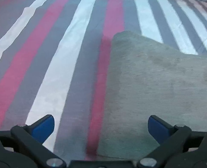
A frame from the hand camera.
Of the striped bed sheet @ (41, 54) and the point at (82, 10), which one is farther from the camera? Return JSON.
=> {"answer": "point at (82, 10)"}
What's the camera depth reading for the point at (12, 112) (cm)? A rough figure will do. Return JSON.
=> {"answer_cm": 23}
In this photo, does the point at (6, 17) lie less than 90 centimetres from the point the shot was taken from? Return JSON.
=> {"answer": true}
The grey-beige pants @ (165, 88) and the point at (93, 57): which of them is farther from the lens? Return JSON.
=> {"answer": "point at (93, 57)"}
